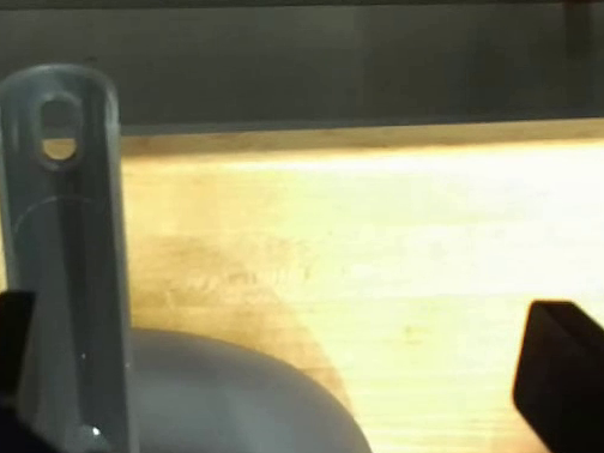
Give me the depth of pixel (30,56). Answer in centimetres. Just the number.
=> 118.9
Pixel (557,127) and pixel (137,47): how much farther off is the second one (centimetres)? Just the number.
=> 88.0
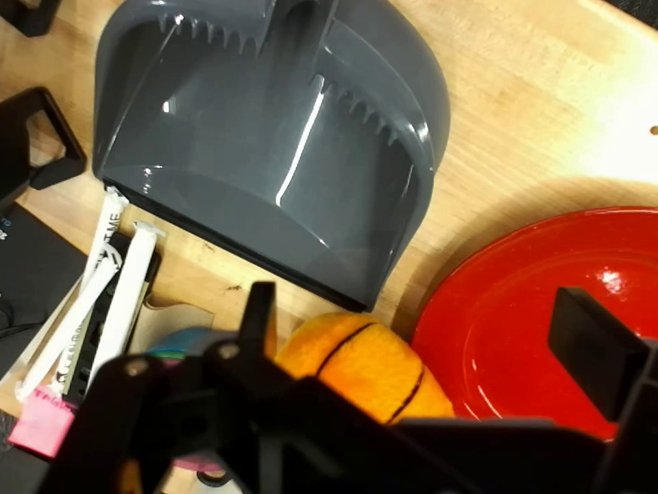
Give me the depth of pixel (468,252). Answer in centimetres. Just the number.
=> 36.1
Pixel (373,94) and pixel (415,361): how much farther off is the second one (centimetres)? Just the number.
=> 10.2
